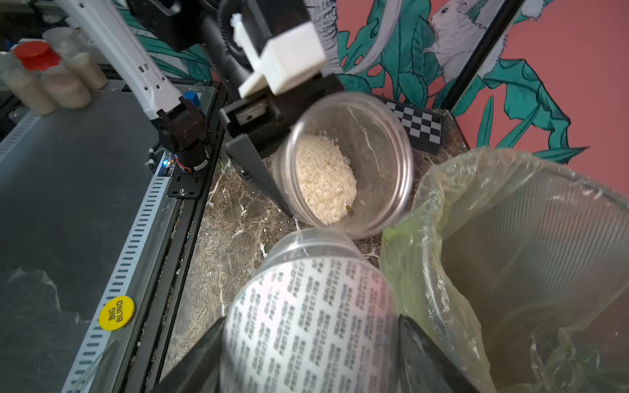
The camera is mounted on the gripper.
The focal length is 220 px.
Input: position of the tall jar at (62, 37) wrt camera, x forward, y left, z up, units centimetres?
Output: (54.7, 61.9, 38.2)
